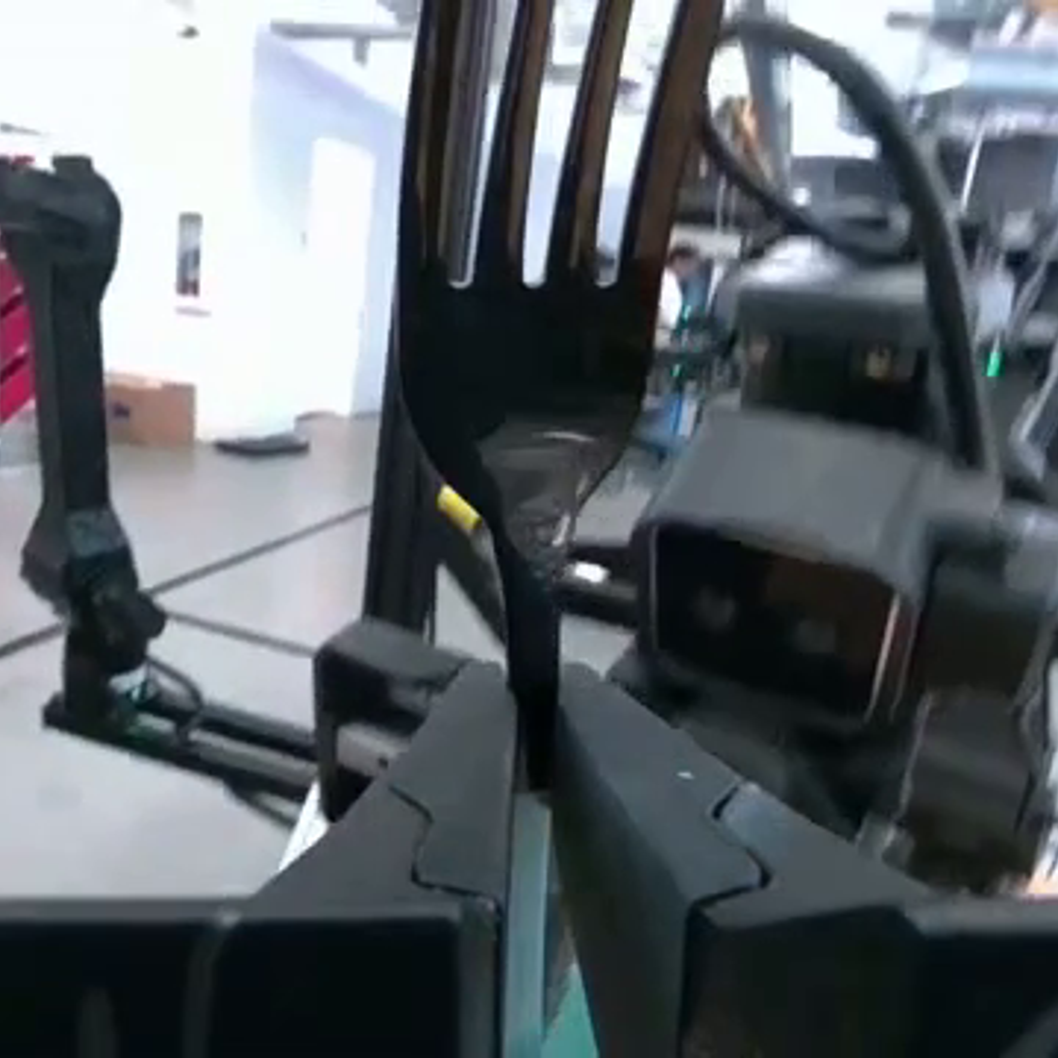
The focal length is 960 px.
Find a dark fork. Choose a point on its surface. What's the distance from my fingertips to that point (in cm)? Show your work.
Where the fingertips would meet: pixel (543, 696), depth ≈ 10.9 cm
Dark fork: pixel (521, 357), depth ≈ 10.7 cm
Forward = object depth - fingertip depth = 10.7 - 10.9 = -0.2 cm
Right of the fingertips ≈ -0.3 cm
Down from the fingertips ≈ -3.8 cm
Total distance = √(forward² + right² + down²) = √((-0.2)² + (-0.3)² + (-3.8)²) = 3.8 cm
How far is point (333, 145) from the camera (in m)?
5.436
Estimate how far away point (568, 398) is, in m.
0.109
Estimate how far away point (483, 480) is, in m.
0.110
